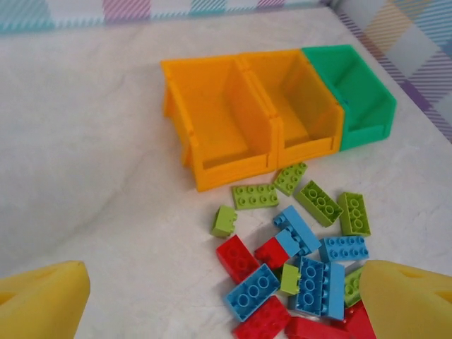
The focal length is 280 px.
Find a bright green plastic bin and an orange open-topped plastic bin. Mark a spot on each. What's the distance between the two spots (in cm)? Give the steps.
Bright green plastic bin: at (367, 116), depth ≈ 50.3 cm
Orange open-topped plastic bin: at (311, 145), depth ≈ 41.4 cm
Gap across the image ≈ 14.6 cm
Depth gap = 50.3 - 41.4 = 8.9 cm
Distance = √(gap across the image² + depth gap²) = √(14.6² + 8.9²) = 17.1 cm
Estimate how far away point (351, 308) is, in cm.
33.5
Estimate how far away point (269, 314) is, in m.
0.309
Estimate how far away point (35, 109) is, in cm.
38.3
